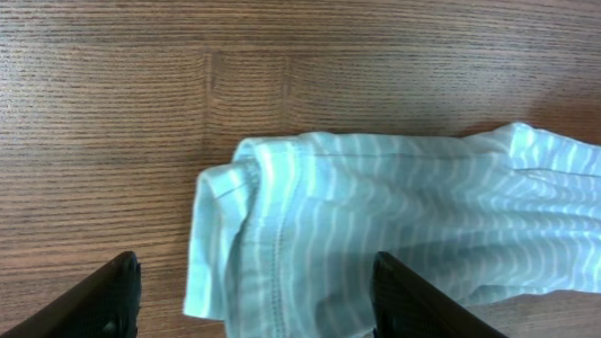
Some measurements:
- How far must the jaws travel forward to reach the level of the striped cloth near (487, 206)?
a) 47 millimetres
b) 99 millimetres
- b
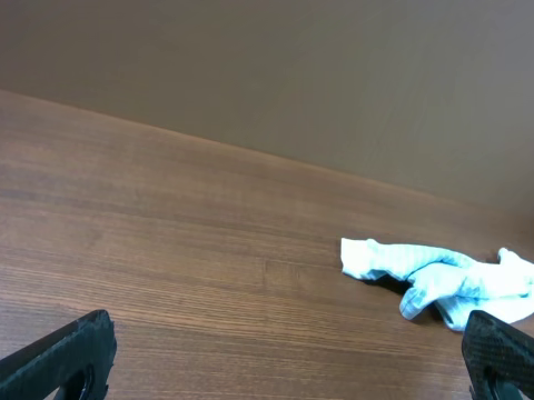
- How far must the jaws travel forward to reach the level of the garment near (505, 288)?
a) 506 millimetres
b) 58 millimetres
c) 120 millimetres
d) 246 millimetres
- d
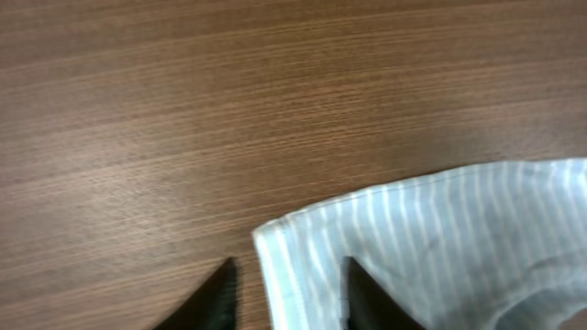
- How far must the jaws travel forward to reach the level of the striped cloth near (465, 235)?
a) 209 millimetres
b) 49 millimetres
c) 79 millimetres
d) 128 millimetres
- c
